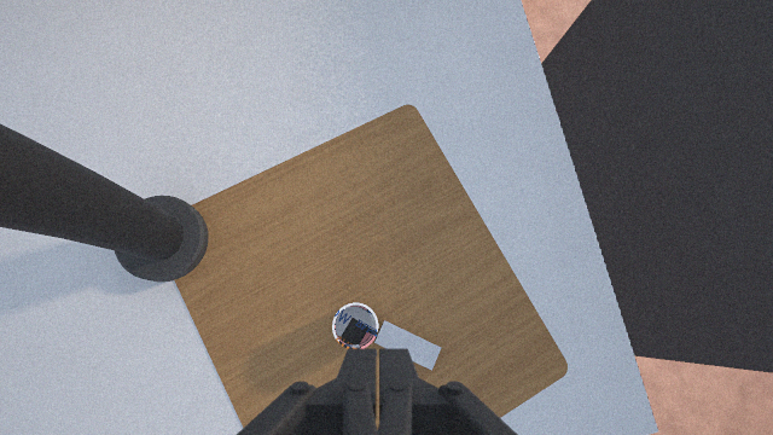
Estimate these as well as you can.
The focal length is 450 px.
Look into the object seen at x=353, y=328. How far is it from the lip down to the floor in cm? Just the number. 4.6
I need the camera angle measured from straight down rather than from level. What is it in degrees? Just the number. 14
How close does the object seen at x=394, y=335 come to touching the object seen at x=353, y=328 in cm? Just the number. 0.5
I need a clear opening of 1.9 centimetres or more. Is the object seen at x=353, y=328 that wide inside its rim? Yes
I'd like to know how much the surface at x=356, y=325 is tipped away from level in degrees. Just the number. 0
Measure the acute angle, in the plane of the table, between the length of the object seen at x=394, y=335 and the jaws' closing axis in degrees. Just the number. 25
